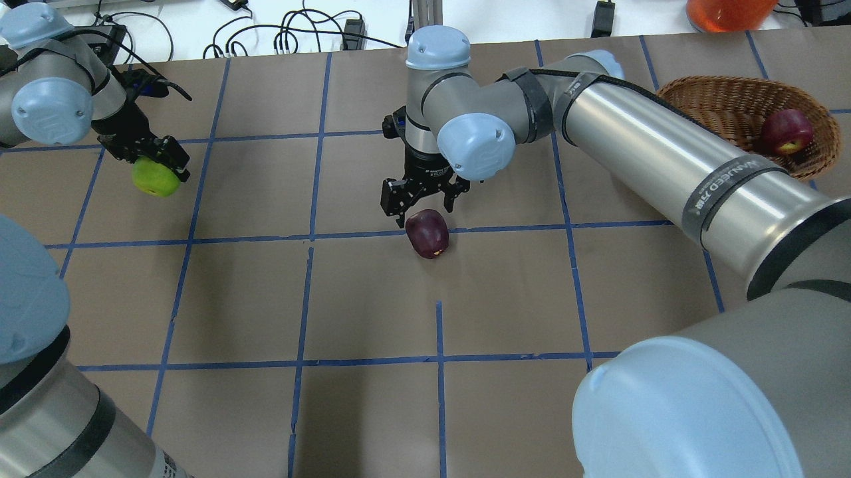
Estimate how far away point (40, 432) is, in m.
0.331
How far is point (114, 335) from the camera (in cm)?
83.2
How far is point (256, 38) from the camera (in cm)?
123.1
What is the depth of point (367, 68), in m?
1.061
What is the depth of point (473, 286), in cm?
83.4
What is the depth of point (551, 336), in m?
0.793
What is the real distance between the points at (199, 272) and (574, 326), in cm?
69.0
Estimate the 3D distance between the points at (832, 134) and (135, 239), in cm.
133.0
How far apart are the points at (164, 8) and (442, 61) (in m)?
1.161
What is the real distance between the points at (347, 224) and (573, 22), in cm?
80.8
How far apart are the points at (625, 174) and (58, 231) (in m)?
1.062
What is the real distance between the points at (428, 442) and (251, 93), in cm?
82.5
